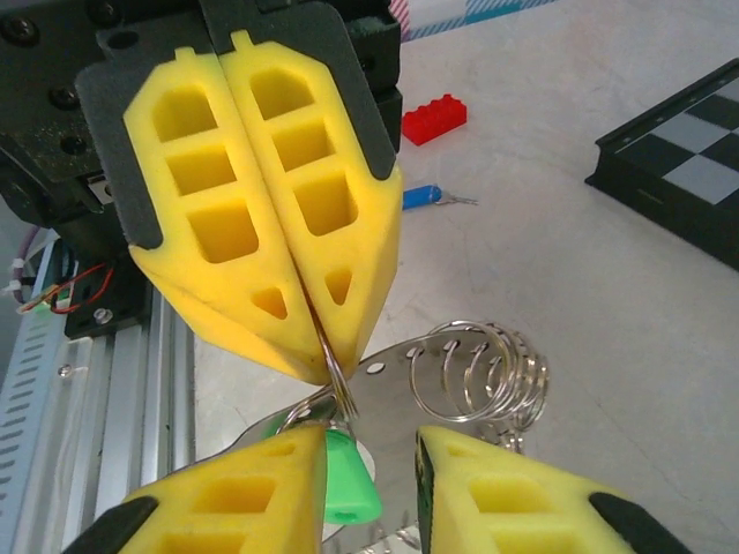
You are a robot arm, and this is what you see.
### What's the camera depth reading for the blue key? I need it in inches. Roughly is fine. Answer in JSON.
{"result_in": 16}

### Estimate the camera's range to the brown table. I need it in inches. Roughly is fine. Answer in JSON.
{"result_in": null}

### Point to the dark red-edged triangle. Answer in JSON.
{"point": null}

